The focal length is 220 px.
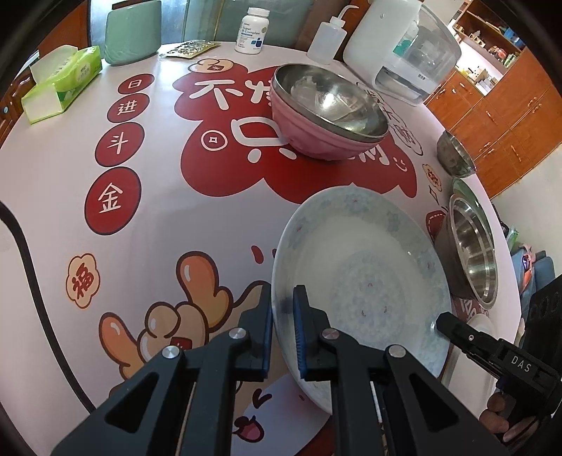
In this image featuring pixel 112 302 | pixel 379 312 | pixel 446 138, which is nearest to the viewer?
pixel 112 302

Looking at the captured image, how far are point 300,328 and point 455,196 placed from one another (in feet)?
0.851

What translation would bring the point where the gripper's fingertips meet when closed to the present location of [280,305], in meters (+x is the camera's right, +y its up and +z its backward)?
(0.001, 0.000, 0.025)

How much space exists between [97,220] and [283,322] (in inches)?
6.10

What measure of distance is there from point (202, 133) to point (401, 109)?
0.473 m

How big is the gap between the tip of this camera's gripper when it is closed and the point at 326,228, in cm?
5.8

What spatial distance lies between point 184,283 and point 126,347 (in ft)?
0.202

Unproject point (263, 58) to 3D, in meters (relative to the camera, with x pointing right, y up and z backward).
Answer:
(-0.031, 0.336, -0.299)

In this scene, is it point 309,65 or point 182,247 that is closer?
point 182,247

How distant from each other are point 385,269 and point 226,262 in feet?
0.421

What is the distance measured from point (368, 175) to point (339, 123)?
70 millimetres

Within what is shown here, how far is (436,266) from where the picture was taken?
6.55 inches

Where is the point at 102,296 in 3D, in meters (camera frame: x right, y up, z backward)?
(-0.120, -0.040, -0.106)

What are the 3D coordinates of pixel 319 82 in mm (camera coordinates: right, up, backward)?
(42, 166, -183)

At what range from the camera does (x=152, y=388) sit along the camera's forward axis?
49 millimetres

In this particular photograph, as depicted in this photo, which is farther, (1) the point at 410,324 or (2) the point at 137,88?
(2) the point at 137,88

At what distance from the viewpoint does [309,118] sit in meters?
0.143

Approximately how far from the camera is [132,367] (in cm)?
9.5

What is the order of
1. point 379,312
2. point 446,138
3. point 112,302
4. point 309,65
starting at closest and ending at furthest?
point 112,302, point 379,312, point 309,65, point 446,138

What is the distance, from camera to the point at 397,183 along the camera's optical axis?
0.244 m

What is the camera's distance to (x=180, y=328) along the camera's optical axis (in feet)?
0.384

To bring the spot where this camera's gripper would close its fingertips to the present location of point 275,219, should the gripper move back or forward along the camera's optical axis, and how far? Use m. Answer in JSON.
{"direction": "forward", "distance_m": 0.038}

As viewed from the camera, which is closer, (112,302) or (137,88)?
(112,302)

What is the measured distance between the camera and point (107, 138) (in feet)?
0.489

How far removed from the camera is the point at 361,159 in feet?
0.782

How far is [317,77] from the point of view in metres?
0.181

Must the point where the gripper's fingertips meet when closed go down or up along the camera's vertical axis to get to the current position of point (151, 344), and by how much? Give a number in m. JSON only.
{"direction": "down", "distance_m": 0.033}
